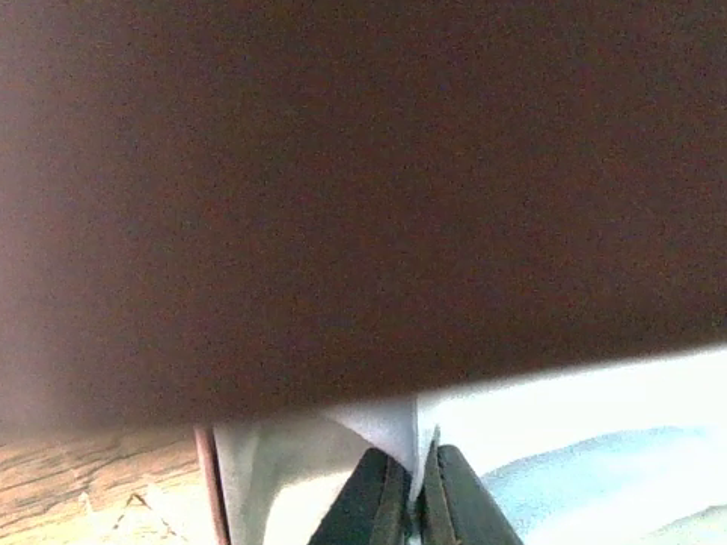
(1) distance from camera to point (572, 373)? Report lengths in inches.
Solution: 4.0 in.
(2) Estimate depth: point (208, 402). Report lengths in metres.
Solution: 0.092 m.
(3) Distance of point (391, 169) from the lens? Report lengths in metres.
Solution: 0.084 m.
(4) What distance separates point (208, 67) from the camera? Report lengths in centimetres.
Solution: 7.9 cm.
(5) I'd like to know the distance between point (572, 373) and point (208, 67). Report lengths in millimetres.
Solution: 76 mm.
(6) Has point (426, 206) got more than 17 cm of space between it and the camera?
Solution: No.
